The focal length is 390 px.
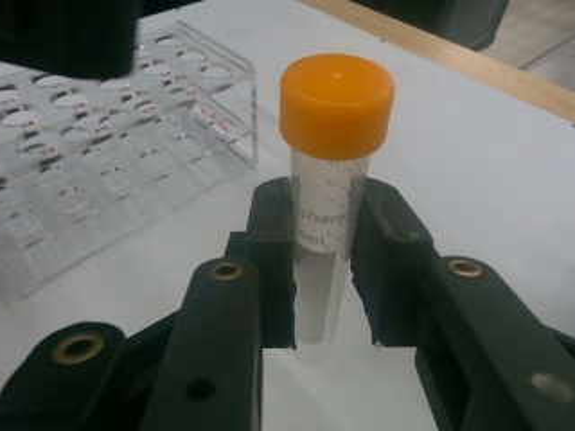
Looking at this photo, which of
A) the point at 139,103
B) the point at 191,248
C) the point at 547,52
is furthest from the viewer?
the point at 547,52

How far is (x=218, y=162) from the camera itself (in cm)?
25.6

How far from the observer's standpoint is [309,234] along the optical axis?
3.28 inches

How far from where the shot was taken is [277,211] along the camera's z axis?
3.30 inches

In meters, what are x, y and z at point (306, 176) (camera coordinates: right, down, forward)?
(0.003, -0.007, 0.072)

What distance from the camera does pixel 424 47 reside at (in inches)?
17.57

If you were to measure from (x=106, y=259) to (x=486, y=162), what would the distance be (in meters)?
0.259

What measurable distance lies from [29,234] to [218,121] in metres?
0.113

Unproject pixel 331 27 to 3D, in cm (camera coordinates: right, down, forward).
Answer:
(4.8, -20.4, 42.3)

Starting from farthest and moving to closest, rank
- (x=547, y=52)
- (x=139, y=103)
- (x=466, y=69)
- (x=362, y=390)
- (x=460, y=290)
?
(x=547, y=52), (x=466, y=69), (x=139, y=103), (x=362, y=390), (x=460, y=290)

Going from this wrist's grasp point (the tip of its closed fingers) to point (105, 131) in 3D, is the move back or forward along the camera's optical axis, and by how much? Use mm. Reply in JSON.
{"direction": "forward", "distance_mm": 69}

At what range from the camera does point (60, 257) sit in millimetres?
207

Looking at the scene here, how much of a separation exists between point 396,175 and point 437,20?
132.4 centimetres

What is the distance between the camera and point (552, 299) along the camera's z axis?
206 millimetres

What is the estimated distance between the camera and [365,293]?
88 millimetres

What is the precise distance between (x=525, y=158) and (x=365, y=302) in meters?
0.260

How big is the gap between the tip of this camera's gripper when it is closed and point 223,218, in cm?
13.4

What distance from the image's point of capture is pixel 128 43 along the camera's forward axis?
78 millimetres

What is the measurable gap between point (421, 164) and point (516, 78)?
0.225 meters

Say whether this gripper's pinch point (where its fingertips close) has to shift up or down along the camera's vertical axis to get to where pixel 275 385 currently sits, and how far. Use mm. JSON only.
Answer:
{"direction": "down", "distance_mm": 69}

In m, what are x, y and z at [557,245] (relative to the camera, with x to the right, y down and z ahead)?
(0.163, 0.018, 0.231)

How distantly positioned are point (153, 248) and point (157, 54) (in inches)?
4.44

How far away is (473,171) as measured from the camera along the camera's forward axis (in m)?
0.274

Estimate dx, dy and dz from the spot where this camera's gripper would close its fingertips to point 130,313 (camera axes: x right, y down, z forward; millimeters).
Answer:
(-88, 42, 82)

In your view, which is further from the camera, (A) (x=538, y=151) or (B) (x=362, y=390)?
(A) (x=538, y=151)

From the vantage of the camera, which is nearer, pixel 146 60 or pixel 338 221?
pixel 338 221

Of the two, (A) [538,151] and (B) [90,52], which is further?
(A) [538,151]
